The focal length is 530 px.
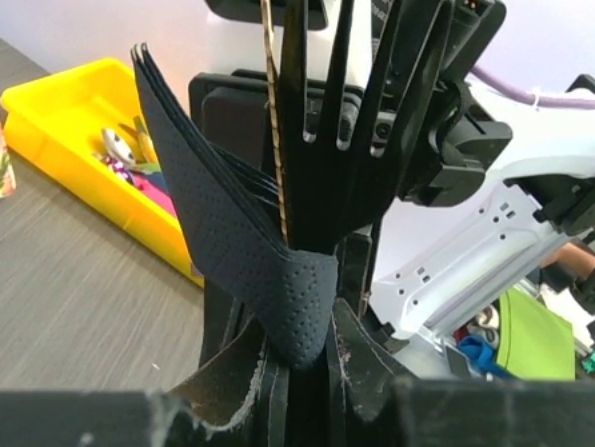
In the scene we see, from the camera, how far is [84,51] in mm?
791

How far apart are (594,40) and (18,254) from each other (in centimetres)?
74.6

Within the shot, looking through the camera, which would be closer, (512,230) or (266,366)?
(266,366)

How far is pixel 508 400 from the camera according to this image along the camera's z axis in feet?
0.108

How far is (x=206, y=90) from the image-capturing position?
18.3 cm

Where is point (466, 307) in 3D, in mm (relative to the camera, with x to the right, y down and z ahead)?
(301, 150, 918)

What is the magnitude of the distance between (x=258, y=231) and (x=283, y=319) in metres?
0.017

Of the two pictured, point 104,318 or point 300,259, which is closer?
point 300,259

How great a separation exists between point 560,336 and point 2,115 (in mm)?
1045

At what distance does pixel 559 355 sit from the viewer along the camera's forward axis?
39.68 inches

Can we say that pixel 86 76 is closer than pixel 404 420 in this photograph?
No

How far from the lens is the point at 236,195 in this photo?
9.9 centimetres

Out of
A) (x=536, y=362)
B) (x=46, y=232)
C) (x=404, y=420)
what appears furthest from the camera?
(x=536, y=362)

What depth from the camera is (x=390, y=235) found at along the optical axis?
34.95 inches

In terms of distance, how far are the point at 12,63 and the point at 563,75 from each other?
29.80 inches

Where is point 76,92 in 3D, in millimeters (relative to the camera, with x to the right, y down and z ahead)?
(-297, -176, 720)

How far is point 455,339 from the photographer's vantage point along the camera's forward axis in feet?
3.210

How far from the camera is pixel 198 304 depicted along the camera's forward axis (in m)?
0.621

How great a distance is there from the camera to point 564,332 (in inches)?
41.60

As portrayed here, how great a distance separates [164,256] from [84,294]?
0.119 metres

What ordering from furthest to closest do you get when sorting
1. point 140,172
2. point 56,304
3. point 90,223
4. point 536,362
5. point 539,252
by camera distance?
point 536,362 > point 539,252 > point 140,172 > point 90,223 > point 56,304

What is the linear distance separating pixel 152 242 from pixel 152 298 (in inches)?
2.89

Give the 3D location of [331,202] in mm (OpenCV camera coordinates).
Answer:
(7, -4, 110)
